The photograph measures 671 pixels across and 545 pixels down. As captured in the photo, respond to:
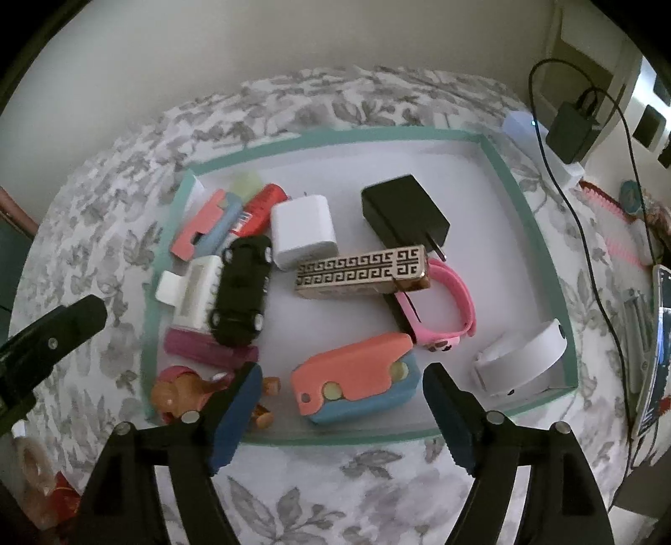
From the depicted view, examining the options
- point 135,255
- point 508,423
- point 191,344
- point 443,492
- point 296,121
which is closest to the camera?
point 508,423

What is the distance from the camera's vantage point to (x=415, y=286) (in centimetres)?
13.3

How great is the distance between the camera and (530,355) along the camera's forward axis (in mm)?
103

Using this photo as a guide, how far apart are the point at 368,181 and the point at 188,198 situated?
169 mm

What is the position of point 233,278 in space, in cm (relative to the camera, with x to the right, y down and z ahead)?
(-6.7, -1.1, 15.3)

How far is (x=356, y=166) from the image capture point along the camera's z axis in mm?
210

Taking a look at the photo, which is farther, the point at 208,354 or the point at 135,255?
the point at 135,255

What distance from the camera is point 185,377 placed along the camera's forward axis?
5.06 inches

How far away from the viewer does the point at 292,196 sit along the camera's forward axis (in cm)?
20.5

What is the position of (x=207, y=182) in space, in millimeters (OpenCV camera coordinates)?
(-135, -116, 221)

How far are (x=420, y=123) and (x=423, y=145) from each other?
0.060 m

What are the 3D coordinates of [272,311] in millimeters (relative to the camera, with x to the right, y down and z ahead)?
(-46, 11, 171)

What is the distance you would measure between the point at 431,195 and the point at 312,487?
23.3 centimetres

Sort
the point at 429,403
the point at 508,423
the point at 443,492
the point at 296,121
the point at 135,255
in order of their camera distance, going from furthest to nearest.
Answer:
the point at 296,121
the point at 135,255
the point at 443,492
the point at 429,403
the point at 508,423

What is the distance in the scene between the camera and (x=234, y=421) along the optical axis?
0.079 m

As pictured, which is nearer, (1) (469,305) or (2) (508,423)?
(2) (508,423)

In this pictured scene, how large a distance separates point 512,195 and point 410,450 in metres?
0.206

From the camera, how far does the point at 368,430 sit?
0.139 meters

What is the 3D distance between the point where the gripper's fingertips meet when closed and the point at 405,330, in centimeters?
4.6

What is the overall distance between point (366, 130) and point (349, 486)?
0.890 ft

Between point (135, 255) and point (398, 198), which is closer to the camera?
point (398, 198)

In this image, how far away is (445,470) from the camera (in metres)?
0.125

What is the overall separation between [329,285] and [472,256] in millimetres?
108

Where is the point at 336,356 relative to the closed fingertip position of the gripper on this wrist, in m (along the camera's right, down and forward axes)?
(-0.003, -0.004, 0.007)

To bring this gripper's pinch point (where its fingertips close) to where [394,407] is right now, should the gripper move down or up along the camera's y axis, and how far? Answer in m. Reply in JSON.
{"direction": "down", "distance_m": 0.031}

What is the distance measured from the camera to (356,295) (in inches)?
6.65

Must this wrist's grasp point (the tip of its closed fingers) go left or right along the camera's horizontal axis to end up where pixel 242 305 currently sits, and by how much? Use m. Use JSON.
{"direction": "left", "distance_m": 0.060}
